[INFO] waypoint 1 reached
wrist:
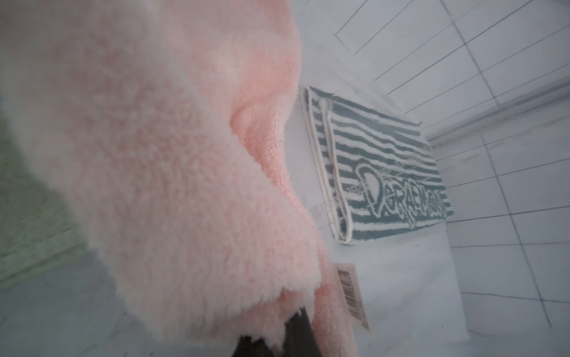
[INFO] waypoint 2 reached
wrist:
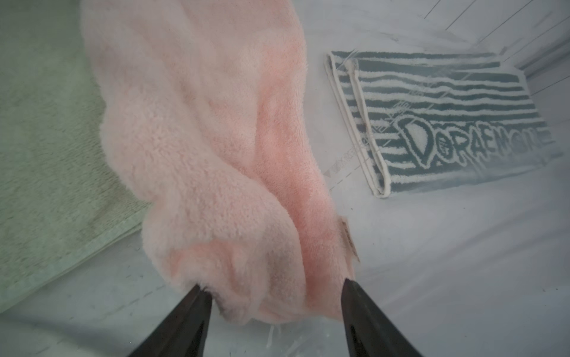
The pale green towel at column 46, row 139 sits 13.7 centimetres from the camera.
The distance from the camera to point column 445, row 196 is 23.5 centimetres.
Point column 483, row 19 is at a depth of 35.4 centimetres.
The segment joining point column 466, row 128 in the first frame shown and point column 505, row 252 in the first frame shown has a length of 27.5 centimetres.
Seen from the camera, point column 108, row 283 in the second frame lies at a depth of 13.6 centimetres.
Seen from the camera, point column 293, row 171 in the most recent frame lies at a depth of 16.3 centimetres.
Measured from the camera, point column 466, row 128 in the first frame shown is 49.0 centimetres away.
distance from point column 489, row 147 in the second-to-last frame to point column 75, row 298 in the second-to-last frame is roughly 68.6 centimetres
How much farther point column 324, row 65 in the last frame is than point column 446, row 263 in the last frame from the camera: 4.7 centimetres.
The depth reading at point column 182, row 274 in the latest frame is 8.8 centimetres.
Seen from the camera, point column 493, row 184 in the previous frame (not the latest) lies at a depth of 41.9 centimetres.
